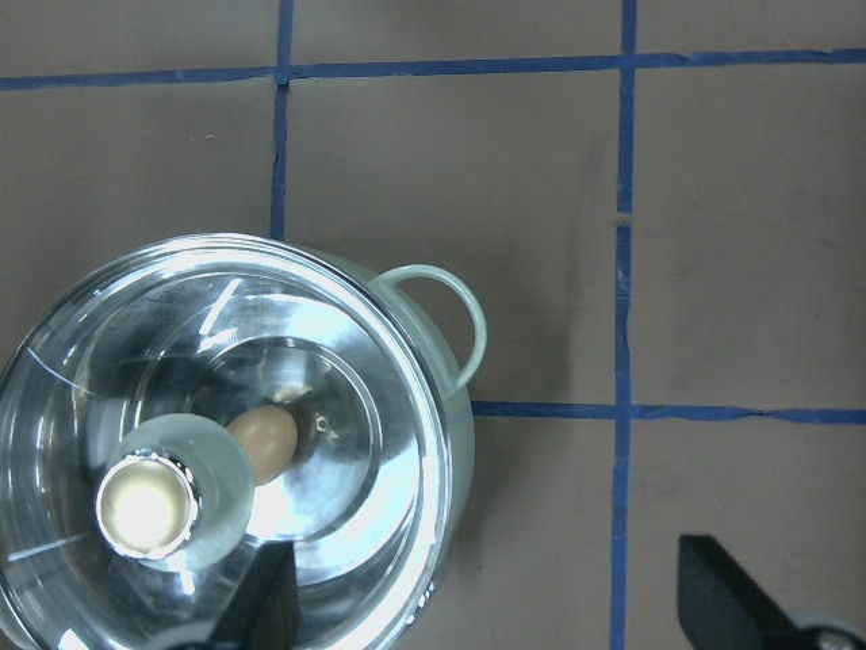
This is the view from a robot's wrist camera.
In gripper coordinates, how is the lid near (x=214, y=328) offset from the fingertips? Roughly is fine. left by 6 inches, up by 1 inch and forward by 9 inches
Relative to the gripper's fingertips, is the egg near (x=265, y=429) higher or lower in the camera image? higher
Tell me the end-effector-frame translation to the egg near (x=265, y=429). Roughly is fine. left by 5 inches, down by 1 inch, forward by 8 inches
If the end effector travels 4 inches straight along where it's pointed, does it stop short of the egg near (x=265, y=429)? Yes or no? yes
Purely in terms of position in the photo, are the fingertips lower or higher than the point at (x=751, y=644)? higher
